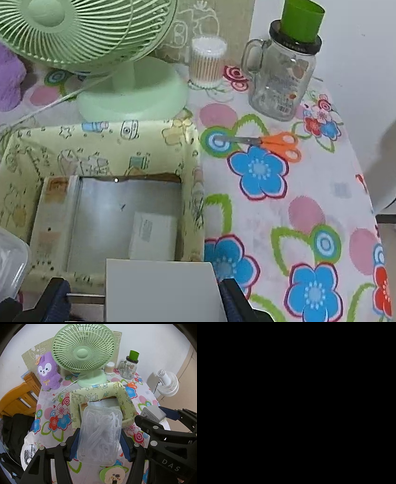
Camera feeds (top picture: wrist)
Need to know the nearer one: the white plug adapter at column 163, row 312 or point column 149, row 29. white plug adapter at column 163, row 312
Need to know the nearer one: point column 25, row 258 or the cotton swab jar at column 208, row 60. point column 25, row 258
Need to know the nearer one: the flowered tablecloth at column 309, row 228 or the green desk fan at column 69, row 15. green desk fan
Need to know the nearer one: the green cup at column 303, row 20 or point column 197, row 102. green cup at column 303, row 20
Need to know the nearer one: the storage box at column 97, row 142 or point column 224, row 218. storage box at column 97, row 142
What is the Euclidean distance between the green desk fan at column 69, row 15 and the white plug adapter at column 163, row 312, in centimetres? 23.8
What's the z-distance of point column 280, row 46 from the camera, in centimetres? 35.0
